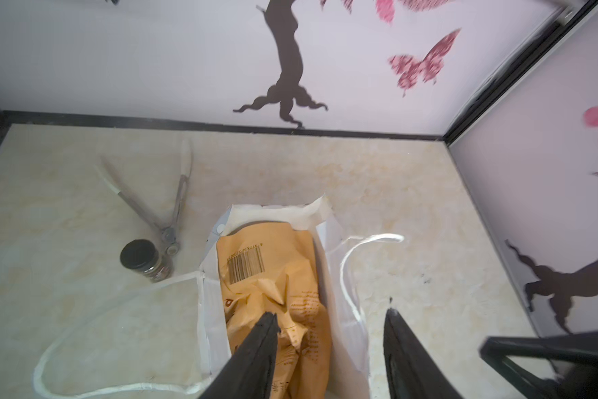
How far to the side of the end effector does the large tan-orange snack packet lie? Reply in plain English.
Estimate: 0.073 m left.
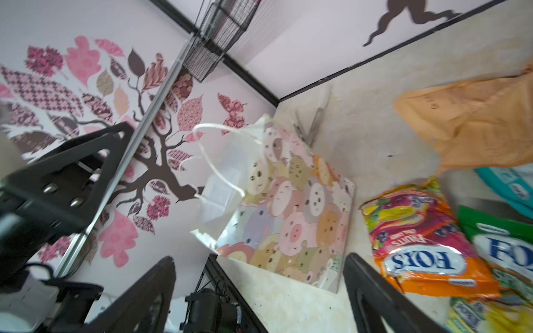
How far to the side of the end effector does the paper bag located at (472, 118) lie? Reply in plain English.
Estimate: 0.289 m right.
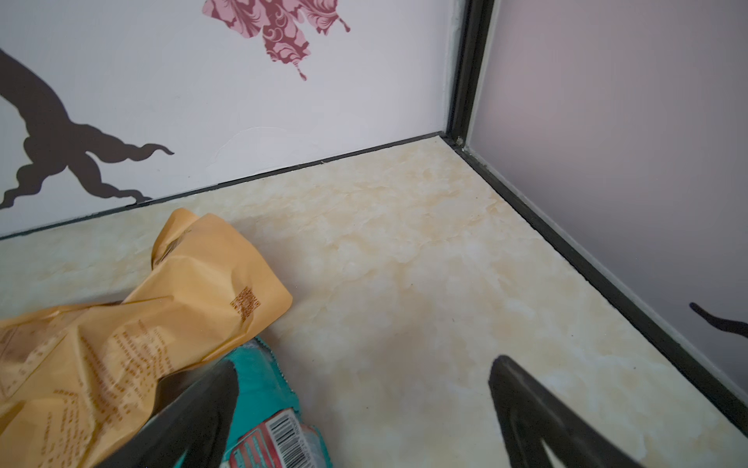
How far to the side of the end effector does the paper bag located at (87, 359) lie? Reply in plain English.
Estimate: 0.182 m left.
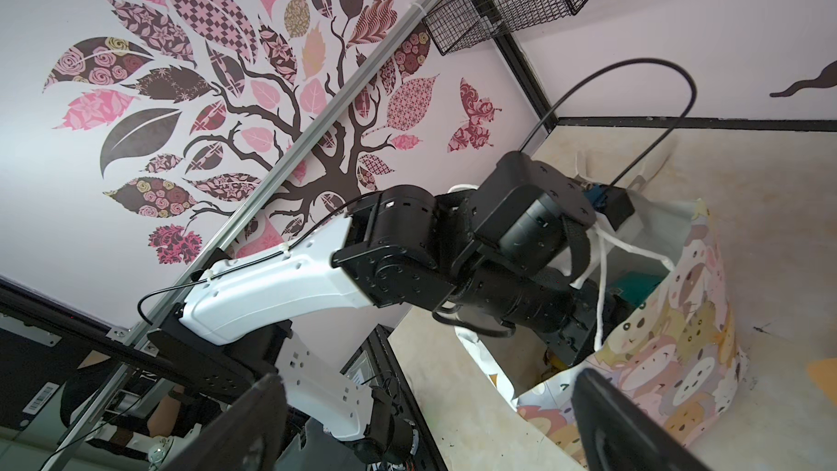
How far to the side of the end effector does the paper bag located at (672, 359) lie? Reply in plain English.
Estimate: 0.197 m right.
